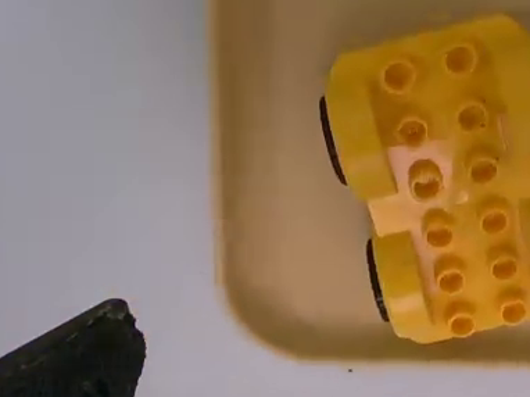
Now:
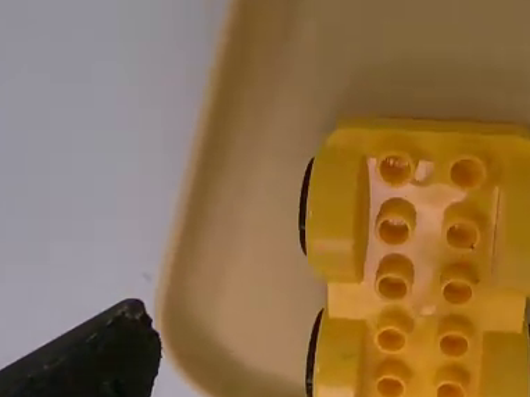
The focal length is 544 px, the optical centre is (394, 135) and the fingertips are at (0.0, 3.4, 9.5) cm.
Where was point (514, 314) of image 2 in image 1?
out of view
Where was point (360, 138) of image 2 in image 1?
[358, 60]
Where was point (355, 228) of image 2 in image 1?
[380, 143]
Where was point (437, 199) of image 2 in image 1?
[441, 92]
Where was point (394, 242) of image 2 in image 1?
[416, 146]
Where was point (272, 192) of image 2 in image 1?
[297, 138]
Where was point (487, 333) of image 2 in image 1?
[520, 202]
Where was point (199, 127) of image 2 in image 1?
[212, 98]
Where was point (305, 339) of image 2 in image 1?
[364, 270]
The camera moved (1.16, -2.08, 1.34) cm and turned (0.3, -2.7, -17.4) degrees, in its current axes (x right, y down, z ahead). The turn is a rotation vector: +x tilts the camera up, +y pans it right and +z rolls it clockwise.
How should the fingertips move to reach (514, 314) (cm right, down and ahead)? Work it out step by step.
Match in image 1: out of view, so can't triangulate
Depth by eye ≈ 14.2 cm
Right of the camera = (x − centre x) × depth / focal length = (514 − 394) × 14.2 / 544 = 3.1 cm
Down from the camera = (y − centre y) × depth / focal length = (314 − 135) × 14.2 / 544 = 4.7 cm
Offset = (right, down, depth) − fingertips = (3.1, 4.7, 14.2) − (0.0, 3.4, 9.5) = (3.1, 1.3, 4.7) cm
Would closing now pinch that exact spot? no
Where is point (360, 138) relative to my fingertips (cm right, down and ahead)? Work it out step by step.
Match in image 1: (358, 60)
Lens distortion: small
Corrected for the turn = (358, 60) rotated by (-0.3, 2.7, 17.4) degrees = (407, 59)
Shift in y = 59 − 138 = -79 px
Pixels from centre = 59 − 135 = -76 px
Depth = (focal length × move down − pixels from centre × move ahead) / shift = (544 × (-2.08) − (-76) × 1.34) / (-79) = (-1131.52 − (-101.84)) / (-79) = -1029.68 / (-79) = 13.0 cm
Right of the camera = (x − centre x) × depth / focal length = (360 − 394) × 13.0 / 544 = -0.8 cm
Down from the camera = (y − centre y) × depth / focal length = (138 − 135) × 13.0 / 544 = 0.1 cm
Offset = (right, down, depth) − fingertips = (-0.8, 0.1, 13.0) − (0.0, 3.4, 9.5) = (-0.8, -3.3, 3.5) cm
Would closing now pinch that exact spot? no
